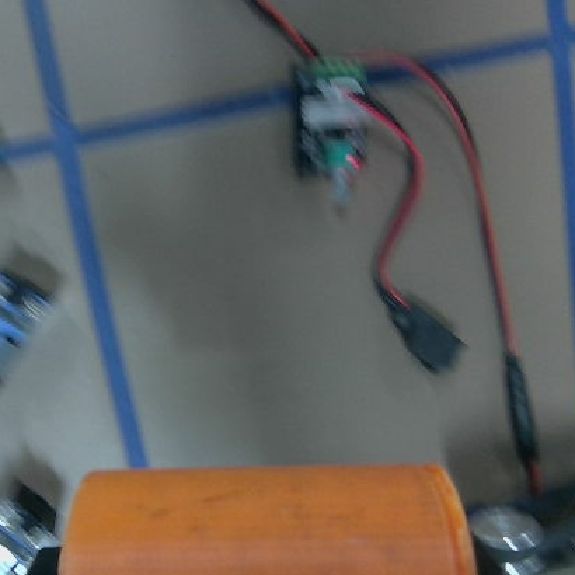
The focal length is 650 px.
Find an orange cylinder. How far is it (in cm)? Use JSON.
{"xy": [295, 564], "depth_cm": 13.1}
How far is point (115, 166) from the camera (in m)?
0.308
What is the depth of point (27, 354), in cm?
32.1
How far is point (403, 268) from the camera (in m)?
0.327
